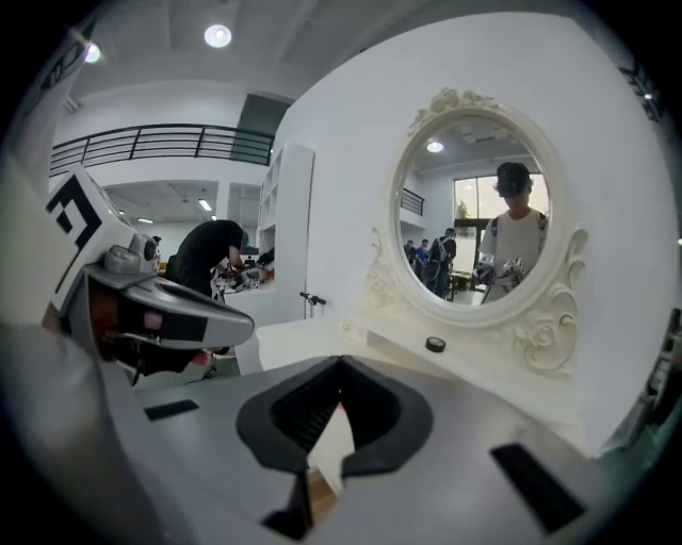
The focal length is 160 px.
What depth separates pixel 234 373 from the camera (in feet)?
3.518

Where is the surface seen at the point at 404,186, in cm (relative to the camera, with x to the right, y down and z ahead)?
(21.4, -31.0, 50.4)

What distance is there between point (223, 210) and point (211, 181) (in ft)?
1.980

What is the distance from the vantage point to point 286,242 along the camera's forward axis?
110.7 cm

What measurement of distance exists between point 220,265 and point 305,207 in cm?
91.2

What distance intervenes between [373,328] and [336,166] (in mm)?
885

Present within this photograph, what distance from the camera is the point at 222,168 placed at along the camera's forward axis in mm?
2174

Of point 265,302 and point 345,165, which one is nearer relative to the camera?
point 345,165

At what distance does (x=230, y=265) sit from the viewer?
3.900ft

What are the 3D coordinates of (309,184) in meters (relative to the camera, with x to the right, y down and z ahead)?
(-0.259, -0.686, 1.112)

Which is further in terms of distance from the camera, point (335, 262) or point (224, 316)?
point (335, 262)

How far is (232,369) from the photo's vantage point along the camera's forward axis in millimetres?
1098

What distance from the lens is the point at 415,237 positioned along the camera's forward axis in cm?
50.0

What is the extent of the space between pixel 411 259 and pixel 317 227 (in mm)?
726

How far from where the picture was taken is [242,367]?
103.2cm

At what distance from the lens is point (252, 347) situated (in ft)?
3.469

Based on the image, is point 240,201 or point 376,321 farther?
point 240,201

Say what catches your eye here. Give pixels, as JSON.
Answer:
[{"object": "oval mirror", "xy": [485, 230]}]
